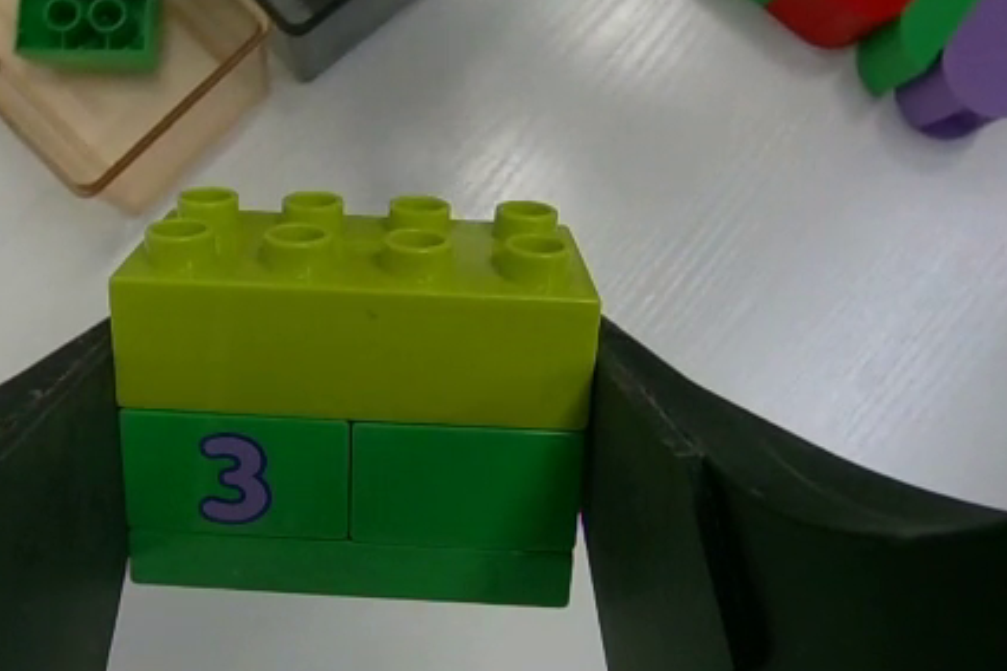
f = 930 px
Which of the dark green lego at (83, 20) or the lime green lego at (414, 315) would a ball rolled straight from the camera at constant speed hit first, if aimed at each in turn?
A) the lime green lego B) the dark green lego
A) the lime green lego
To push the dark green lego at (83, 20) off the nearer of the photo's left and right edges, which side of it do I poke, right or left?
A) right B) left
A) right
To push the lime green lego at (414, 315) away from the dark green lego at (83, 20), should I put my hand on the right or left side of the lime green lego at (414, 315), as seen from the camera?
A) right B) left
B) left
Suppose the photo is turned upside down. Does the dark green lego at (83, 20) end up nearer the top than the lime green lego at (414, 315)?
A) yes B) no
B) no
